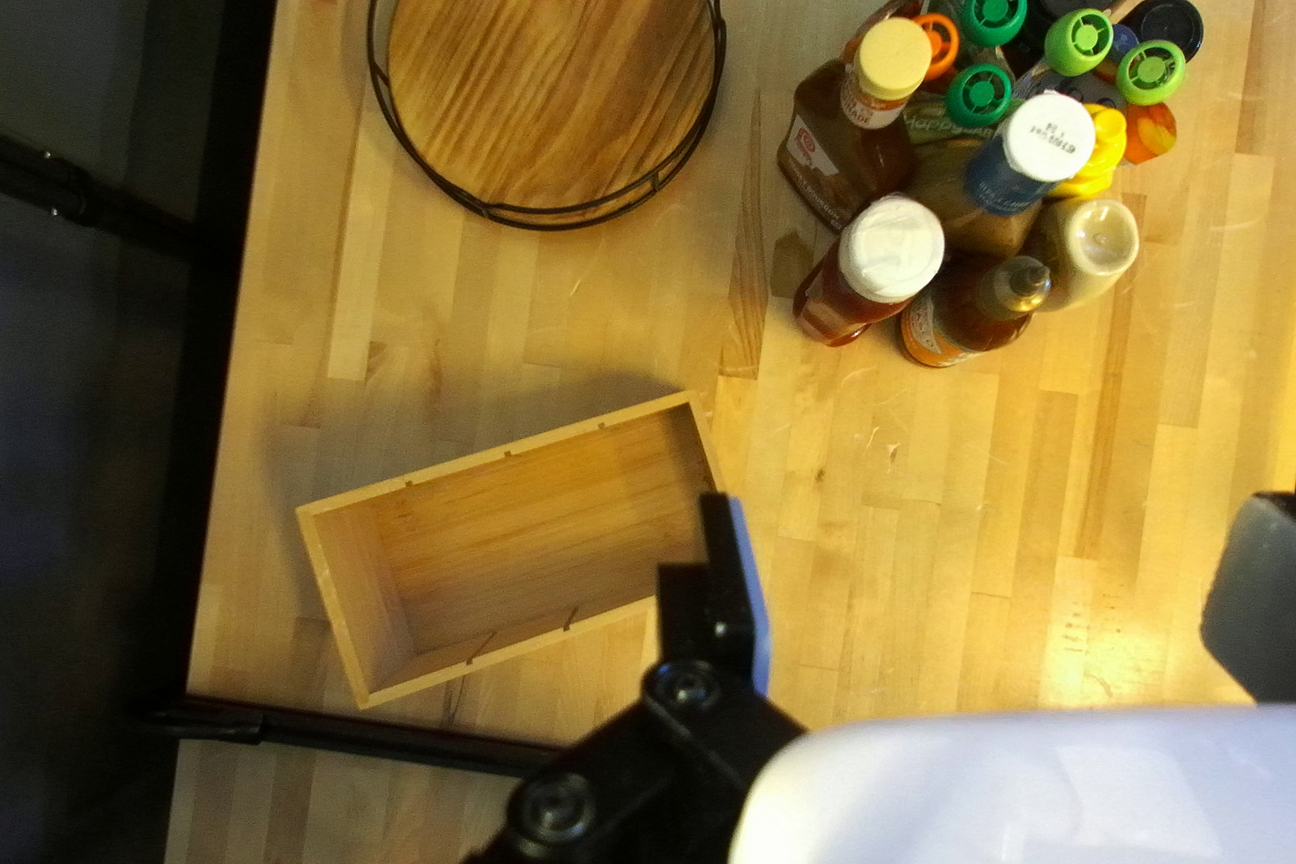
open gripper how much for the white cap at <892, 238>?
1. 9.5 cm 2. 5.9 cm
2.
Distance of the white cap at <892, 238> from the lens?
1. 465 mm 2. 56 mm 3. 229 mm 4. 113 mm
1.
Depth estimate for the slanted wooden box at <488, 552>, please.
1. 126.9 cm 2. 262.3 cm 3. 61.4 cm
3.
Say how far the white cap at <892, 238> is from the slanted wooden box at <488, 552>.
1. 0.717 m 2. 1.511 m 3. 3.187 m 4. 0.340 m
4.
